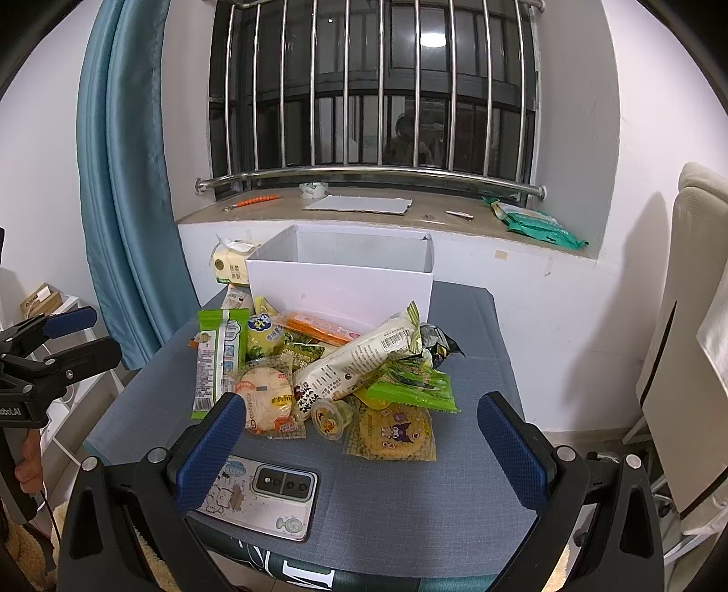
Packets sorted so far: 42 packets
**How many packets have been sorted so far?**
A total of 42 packets have been sorted so far.

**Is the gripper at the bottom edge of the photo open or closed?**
The gripper is open, with its two jaws set well apart.

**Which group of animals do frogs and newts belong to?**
Amphibians

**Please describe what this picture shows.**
A gripper with blue-padded jaws is positioned before a grey-covered table holding packaged snacks, a mobile phone and an open white container, with a barred window and a blue curtain behind.

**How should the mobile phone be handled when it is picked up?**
It should be gripped gently by its edges, without pressing on the camera lenses or letting it fall.

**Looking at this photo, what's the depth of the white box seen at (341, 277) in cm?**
39.2 centimeters.

